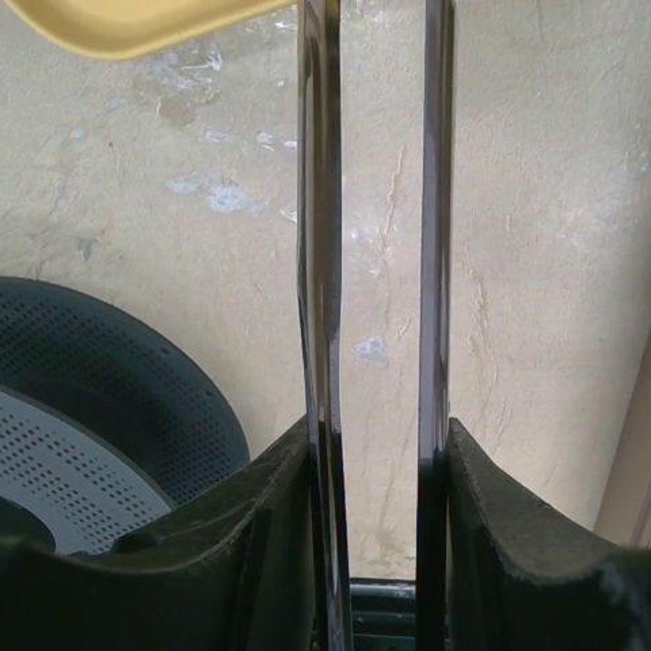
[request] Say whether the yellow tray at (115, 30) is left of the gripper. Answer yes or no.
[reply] yes
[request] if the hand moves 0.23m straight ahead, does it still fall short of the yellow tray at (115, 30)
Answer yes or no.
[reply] no
